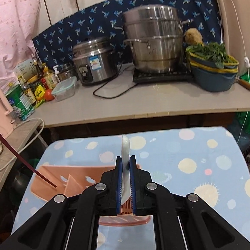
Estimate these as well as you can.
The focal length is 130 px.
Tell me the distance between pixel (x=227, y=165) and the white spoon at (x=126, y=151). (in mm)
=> about 309 mm
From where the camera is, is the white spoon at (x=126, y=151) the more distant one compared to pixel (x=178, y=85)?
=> no
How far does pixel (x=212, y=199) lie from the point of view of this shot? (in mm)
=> about 208 mm
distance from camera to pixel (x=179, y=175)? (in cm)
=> about 27.9 cm
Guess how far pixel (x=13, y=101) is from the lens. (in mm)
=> about 559 mm
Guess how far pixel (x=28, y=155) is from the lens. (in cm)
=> about 59.6 cm
